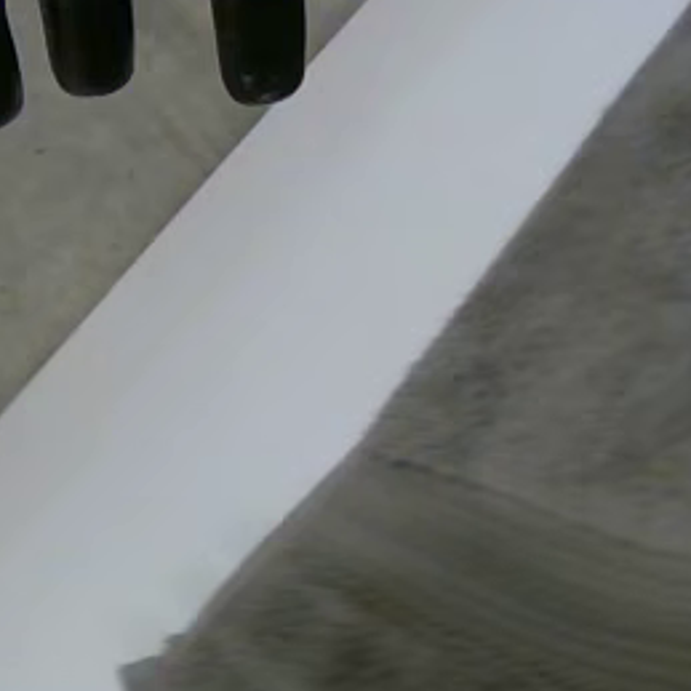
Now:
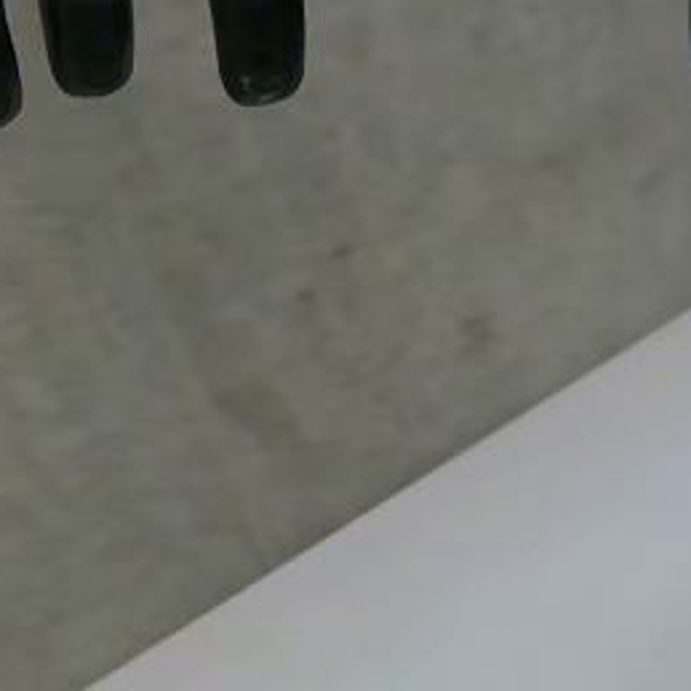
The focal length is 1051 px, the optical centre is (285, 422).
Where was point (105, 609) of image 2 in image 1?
[66, 251]
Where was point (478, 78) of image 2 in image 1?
out of view
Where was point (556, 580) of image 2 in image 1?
[502, 49]
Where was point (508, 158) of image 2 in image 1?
out of view
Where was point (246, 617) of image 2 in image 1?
[207, 213]
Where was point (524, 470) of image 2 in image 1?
out of view
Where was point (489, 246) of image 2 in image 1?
out of view
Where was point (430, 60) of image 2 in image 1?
out of view
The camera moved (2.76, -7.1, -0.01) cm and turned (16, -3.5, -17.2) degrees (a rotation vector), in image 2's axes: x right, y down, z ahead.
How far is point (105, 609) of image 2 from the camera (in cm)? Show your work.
Match in image 1: (66, 251)
Lens distortion: small
Without the rotation = (66, 251) rotated by (-16, 3.5, 17.2) degrees = (150, 496)
Shift in y = 496 - 609 = -113 px
Pixels from centre = 496 - 422 = 74 px
Depth = (focal length * move down - pixels from centre * move ahead) / shift = (1051 * (-7.1) - 74 * (-0.01)) / (-113) = (-7462.1 - (-0.74)) / (-113) = -7461.36 / (-113) = 66.0 cm
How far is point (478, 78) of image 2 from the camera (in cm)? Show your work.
Match in image 1: out of view, so can't triangulate
Depth: about 74.9 cm
